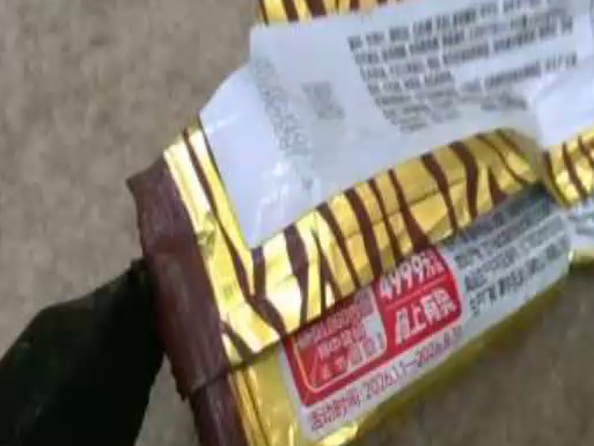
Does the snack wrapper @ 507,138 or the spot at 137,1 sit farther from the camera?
the spot at 137,1
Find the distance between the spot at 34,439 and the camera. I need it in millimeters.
76mm
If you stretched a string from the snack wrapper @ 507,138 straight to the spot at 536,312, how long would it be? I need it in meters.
0.029m
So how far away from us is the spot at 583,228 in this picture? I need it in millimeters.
116mm
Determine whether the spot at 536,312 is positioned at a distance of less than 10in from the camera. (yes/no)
yes
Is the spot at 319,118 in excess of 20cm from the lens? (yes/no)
no
